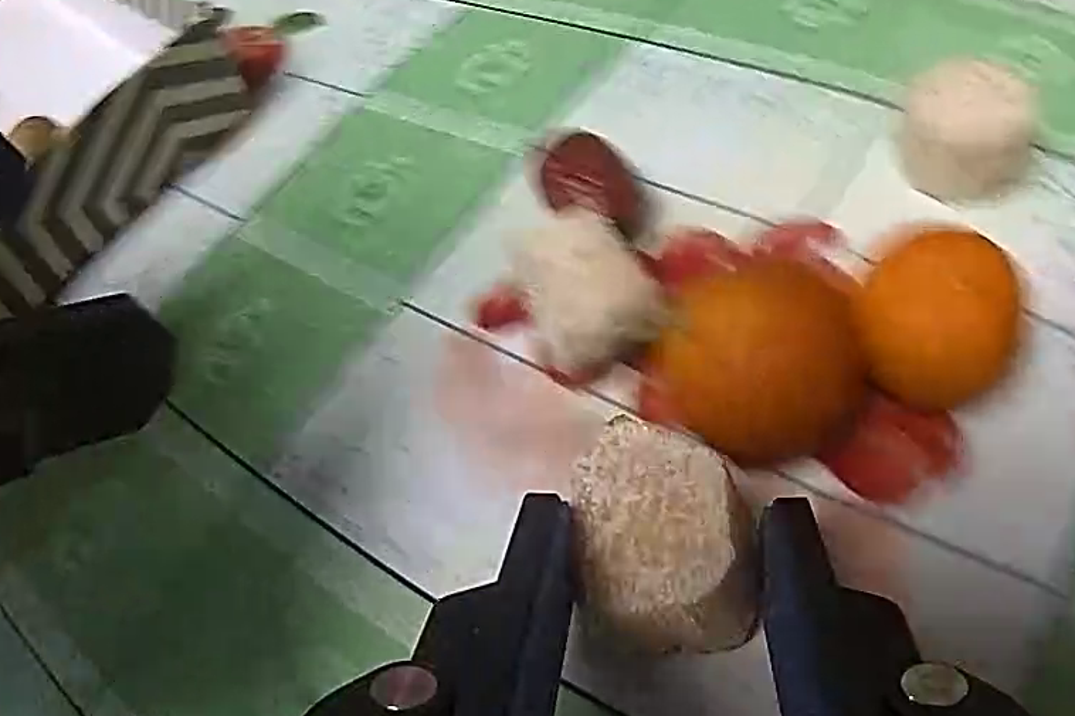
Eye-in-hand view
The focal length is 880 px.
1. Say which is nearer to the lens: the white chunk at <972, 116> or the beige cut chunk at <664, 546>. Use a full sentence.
Comparing the white chunk at <972, 116> with the beige cut chunk at <664, 546>, the nearer to the camera is the beige cut chunk.
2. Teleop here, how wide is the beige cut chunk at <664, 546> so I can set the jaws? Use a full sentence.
A gripper closing on the beige cut chunk at <664, 546> needs an opening of about 23mm.
